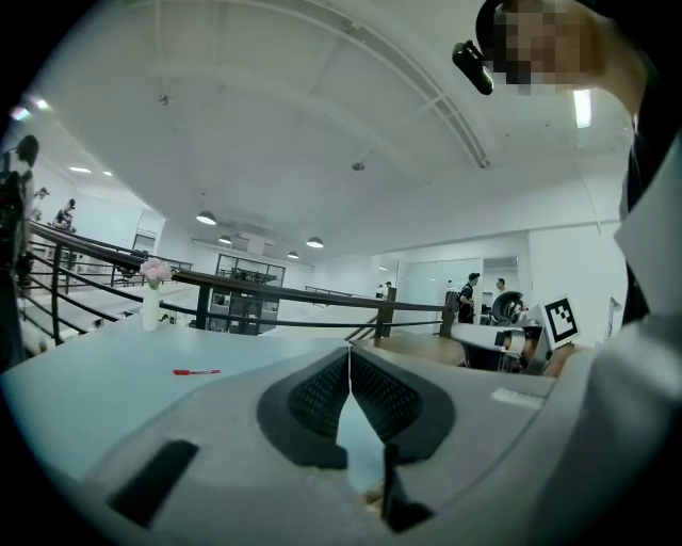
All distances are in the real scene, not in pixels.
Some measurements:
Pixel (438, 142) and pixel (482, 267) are 326 centimeters apart.
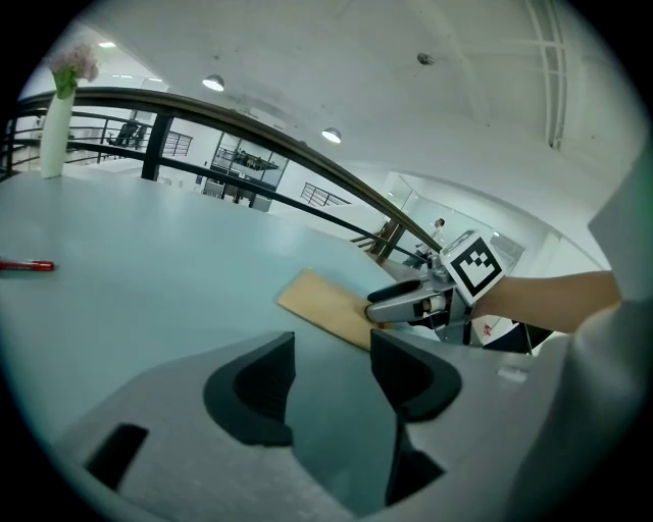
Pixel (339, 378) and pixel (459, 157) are 346 centimeters apart.
